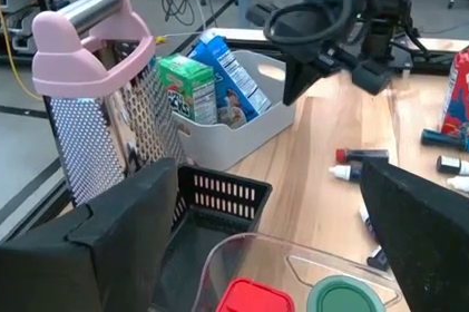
<question>Is the red lid located at (x=250, y=295) within a radius of 0.23m around the gripper fingertips? Return a boolean.</question>
<answer>true</answer>
<question>Before approaching the green lid located at (x=341, y=294), how far must I move horizontally and vertically to be lined up, in meters? Use a full sentence.</question>
<answer>In the plane normal to the approach direction, the tool must move to align with the green lid located at (x=341, y=294) by 0.052m to the right and 0.122m down.</answer>
<question>With 0.05m more along my pointing direction, would I still be short of the green lid located at (x=341, y=294)? Return a boolean.</question>
<answer>true</answer>
<question>move needed by the fingertips to reach the tray located at (x=222, y=198), gripper frame
I need it in meters. Use a full sentence.</question>
<answer>Seen from the gripper's frame, the fingertips reach the tray located at (x=222, y=198) by moving 0.030m to the left, 0.171m down and 0.251m forward.</answer>
